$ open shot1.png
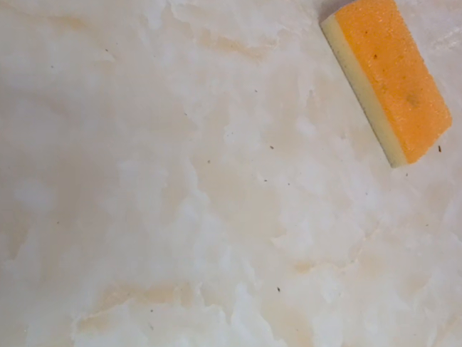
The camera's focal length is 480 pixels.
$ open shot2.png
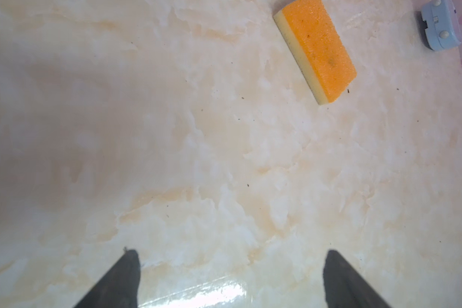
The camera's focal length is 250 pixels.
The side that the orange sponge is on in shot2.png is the right.
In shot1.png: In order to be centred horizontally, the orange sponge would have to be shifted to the left.
